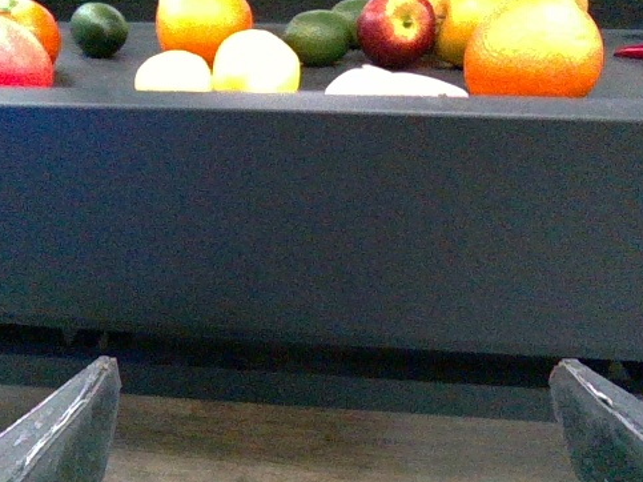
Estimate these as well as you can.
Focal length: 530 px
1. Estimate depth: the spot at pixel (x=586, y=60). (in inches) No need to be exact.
Approximately 14 in.
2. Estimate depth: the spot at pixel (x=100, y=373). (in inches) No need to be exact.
Approximately 3 in.
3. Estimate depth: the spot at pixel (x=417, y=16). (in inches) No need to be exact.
Approximately 21 in.
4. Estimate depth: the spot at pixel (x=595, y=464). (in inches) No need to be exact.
Approximately 3 in.
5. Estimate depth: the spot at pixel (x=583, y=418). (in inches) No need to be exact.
Approximately 4 in.
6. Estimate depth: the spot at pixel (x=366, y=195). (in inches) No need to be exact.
Approximately 9 in.
